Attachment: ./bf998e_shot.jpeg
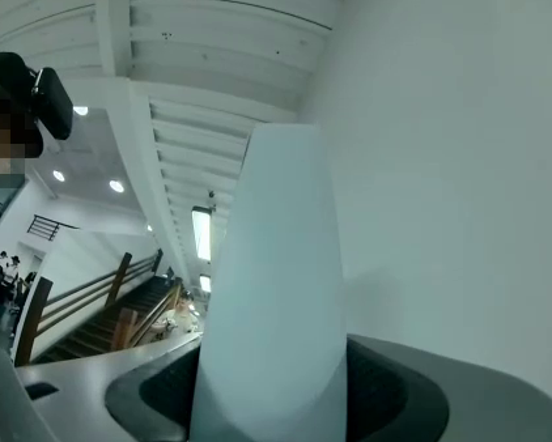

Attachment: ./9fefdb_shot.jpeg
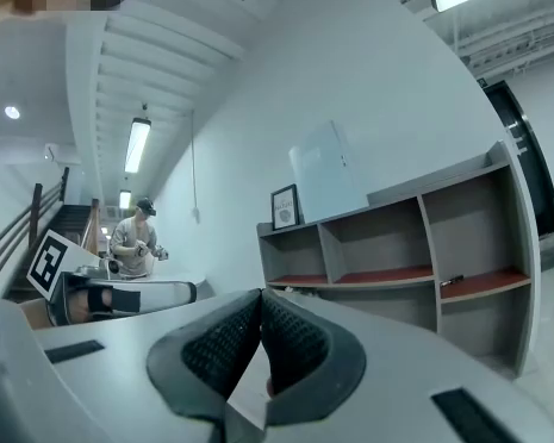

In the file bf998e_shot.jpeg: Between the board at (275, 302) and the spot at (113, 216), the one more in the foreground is the board at (275, 302).
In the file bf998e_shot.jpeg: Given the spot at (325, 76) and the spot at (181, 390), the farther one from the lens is the spot at (325, 76).
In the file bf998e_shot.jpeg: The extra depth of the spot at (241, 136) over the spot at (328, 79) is 82.1 centimeters.
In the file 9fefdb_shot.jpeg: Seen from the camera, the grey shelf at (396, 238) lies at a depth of 54.3 centimeters.
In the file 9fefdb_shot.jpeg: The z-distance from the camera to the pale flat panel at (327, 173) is 59.2 centimeters.
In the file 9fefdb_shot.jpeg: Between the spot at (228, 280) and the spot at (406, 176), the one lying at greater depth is the spot at (228, 280).
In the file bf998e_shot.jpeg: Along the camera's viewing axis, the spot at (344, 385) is 6.3 centimeters out.
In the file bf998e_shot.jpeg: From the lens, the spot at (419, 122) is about 22.7 centimeters away.
